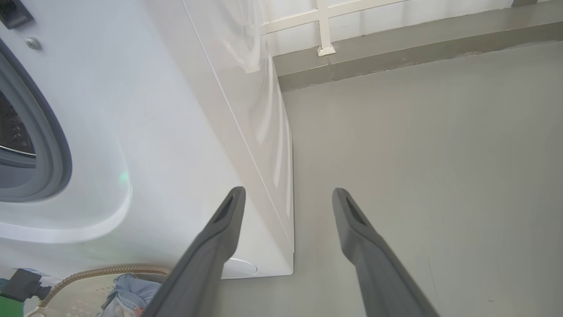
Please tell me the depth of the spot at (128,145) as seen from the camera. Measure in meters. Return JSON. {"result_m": 0.176}
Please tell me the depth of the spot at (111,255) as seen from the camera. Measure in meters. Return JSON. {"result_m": 0.339}
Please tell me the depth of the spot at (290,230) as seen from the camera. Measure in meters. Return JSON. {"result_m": 0.426}
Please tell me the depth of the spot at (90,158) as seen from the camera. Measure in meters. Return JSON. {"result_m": 0.216}
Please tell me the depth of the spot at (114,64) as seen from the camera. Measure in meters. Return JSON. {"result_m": 0.130}
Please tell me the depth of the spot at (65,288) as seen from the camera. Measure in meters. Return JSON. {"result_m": 0.360}
